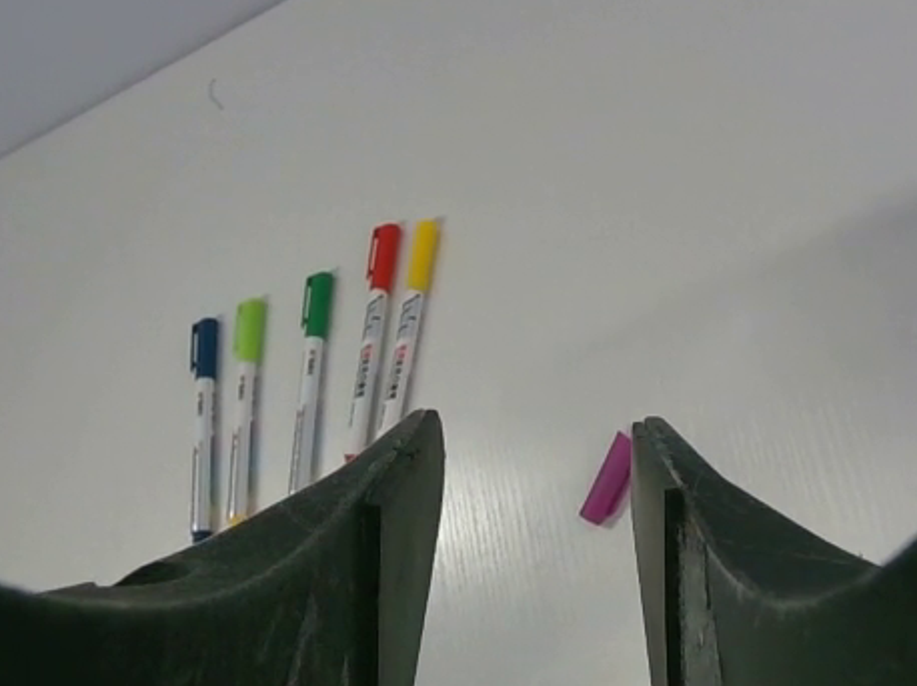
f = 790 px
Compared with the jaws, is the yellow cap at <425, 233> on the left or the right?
left
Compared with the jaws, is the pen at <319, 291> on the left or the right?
left
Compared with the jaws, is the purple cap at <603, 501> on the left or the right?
right
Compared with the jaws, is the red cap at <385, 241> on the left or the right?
left
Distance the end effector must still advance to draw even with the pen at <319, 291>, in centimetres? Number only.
22.9
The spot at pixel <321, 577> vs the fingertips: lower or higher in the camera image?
lower
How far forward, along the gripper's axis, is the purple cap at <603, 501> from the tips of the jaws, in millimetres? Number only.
82
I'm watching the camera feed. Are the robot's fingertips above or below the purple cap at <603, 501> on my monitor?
above
